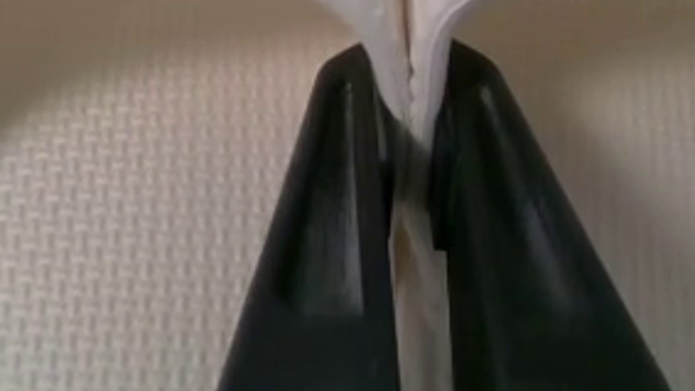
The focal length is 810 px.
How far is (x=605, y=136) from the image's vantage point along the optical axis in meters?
0.205

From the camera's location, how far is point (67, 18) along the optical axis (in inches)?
8.43

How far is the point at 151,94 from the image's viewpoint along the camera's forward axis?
219mm

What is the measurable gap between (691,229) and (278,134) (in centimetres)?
10.7

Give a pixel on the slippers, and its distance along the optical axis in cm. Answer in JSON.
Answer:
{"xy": [62, 188], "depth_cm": 21.0}

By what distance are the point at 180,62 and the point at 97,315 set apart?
73 mm

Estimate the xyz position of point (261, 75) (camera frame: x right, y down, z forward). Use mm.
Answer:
(-23, -33, 217)

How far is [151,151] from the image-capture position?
213 mm

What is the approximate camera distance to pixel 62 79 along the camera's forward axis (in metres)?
0.219

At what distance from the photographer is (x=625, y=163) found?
0.669 feet

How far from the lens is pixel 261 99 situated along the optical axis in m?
0.216

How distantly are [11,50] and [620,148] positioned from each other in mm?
163

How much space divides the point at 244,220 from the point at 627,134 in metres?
0.100

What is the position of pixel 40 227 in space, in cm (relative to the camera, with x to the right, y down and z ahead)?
(-7.8, 0.8, 20.6)

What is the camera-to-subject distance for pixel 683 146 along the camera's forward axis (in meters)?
0.205
